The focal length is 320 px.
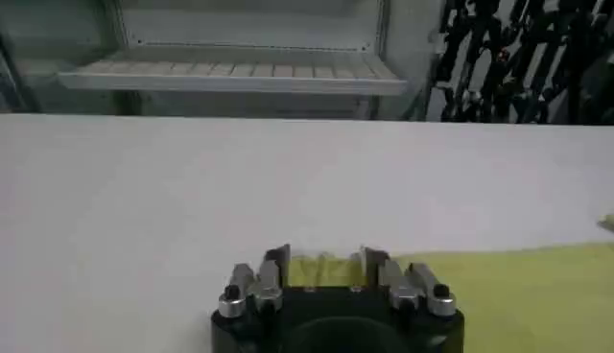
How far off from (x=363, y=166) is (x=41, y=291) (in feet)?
0.922

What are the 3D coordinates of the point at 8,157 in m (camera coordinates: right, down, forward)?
(-0.310, -0.024, 0.325)

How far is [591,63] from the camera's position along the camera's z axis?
3.650 feet

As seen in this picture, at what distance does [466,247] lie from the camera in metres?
0.242

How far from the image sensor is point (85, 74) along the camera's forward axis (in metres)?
0.811

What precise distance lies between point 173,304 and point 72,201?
0.508ft

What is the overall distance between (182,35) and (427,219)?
44.48 inches

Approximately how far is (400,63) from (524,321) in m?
0.832

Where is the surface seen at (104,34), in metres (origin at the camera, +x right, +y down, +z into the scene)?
(-0.675, -0.485, 1.038)

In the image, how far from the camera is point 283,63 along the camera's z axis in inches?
38.43

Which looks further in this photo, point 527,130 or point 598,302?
point 527,130

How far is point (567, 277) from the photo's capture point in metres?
0.220

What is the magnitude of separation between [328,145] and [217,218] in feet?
0.567

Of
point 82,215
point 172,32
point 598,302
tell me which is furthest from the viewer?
point 172,32

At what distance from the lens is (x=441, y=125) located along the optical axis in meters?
0.451

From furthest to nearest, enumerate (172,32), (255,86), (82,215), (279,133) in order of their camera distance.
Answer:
1. (172,32)
2. (255,86)
3. (279,133)
4. (82,215)

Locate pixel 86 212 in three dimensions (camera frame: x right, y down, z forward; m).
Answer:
(-0.182, 0.026, 0.258)

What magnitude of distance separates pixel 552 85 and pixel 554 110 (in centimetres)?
9.2

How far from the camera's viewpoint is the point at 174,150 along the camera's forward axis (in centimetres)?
35.5

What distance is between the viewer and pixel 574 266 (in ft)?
0.753

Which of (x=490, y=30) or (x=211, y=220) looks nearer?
(x=211, y=220)

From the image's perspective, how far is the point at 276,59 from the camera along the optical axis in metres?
1.002
